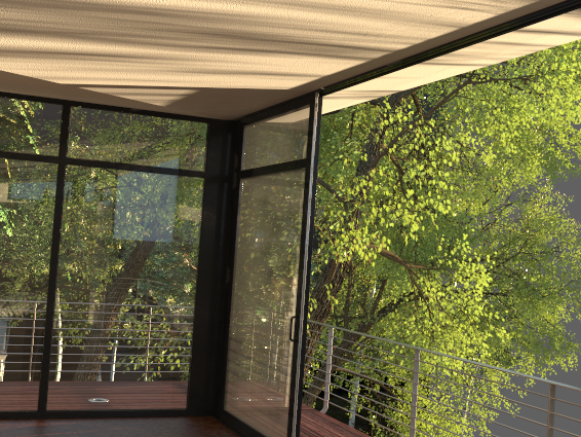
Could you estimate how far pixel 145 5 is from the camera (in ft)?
10.5

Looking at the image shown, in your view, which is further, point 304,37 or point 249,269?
point 249,269

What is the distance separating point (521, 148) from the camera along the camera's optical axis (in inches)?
657

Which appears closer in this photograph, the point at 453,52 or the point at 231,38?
the point at 231,38

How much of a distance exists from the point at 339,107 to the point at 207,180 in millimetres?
1266

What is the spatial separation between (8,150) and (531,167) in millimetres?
11803

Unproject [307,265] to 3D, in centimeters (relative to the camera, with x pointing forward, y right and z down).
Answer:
(608, 12, 32)

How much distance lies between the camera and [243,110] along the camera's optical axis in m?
7.08

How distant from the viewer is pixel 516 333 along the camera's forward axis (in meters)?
18.8

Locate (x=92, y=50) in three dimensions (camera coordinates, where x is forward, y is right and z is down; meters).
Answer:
(4.05, -0.85, -0.73)

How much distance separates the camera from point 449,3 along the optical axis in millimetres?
3440

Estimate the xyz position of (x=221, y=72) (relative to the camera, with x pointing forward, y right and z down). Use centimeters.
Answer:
(494, -37, -78)

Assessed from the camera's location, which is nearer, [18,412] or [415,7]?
[415,7]

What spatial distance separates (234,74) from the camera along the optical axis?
5050 millimetres

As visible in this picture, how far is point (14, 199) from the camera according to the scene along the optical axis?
7.21 meters

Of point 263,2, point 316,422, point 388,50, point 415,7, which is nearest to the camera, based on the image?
point 263,2

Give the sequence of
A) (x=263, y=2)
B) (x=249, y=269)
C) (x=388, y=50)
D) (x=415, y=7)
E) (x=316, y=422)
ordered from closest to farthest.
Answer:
(x=263, y=2) → (x=415, y=7) → (x=388, y=50) → (x=249, y=269) → (x=316, y=422)

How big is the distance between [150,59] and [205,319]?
12.2ft

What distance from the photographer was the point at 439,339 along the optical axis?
12.3 meters

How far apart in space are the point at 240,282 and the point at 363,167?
5617 millimetres

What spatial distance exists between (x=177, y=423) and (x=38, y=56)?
157 inches

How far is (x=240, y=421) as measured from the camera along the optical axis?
698 cm

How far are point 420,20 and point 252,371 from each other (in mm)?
3756
